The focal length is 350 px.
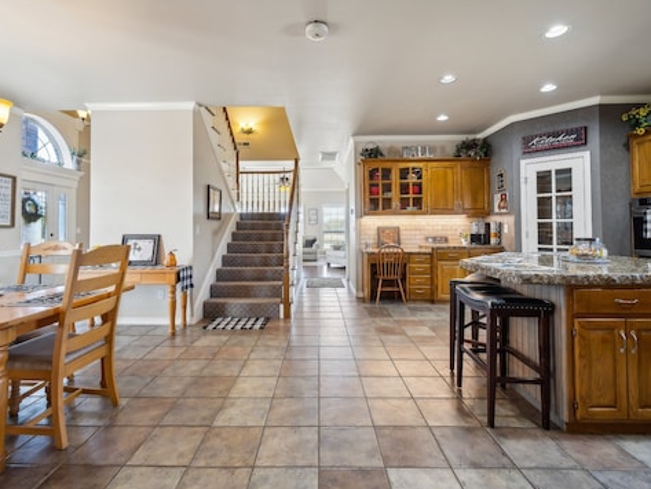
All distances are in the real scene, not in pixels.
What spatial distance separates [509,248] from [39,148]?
798 cm

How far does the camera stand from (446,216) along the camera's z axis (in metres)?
6.21

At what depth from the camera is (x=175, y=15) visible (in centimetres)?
265

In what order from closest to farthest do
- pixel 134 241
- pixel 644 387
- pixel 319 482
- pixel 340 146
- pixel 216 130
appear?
1. pixel 319 482
2. pixel 644 387
3. pixel 134 241
4. pixel 216 130
5. pixel 340 146

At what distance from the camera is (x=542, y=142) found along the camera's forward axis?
4.94 m

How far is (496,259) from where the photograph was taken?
2.91m

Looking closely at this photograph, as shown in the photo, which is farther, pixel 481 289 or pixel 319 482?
pixel 481 289

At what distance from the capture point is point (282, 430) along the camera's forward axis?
6.73ft

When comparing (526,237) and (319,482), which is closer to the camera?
(319,482)

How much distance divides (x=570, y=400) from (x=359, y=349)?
1.81m

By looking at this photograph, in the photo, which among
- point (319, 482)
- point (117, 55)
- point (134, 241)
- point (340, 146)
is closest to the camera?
point (319, 482)

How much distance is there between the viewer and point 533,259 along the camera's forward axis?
2.82m

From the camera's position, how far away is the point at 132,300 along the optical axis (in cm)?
439

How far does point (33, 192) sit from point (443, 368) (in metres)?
6.64

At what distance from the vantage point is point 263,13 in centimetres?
263

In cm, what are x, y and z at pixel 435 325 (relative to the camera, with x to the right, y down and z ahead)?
(133, 99, 435)

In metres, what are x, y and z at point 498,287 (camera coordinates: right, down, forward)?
(1.28, 0.31, 2.64)

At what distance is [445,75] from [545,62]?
94cm

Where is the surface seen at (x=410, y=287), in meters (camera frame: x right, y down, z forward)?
(1.36, 0.69, 5.72)

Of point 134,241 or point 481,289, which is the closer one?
point 481,289

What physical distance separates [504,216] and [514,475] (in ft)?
15.2

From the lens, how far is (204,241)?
4870mm

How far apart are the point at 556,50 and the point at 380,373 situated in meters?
3.33
